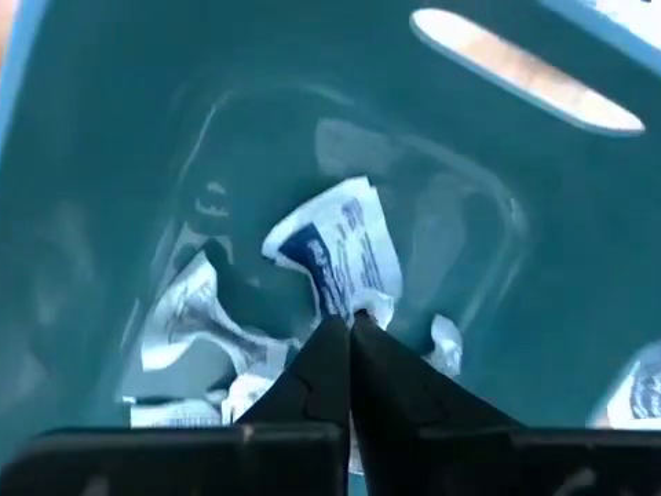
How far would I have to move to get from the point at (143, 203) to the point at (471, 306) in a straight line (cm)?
11.5

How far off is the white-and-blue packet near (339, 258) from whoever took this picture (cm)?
14.2

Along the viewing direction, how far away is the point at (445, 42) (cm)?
13.7

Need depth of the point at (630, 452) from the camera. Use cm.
3.6

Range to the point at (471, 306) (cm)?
16.0

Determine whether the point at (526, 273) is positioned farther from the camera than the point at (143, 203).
yes

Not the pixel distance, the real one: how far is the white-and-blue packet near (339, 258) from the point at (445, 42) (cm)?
7.3

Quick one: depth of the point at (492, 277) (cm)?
15.9

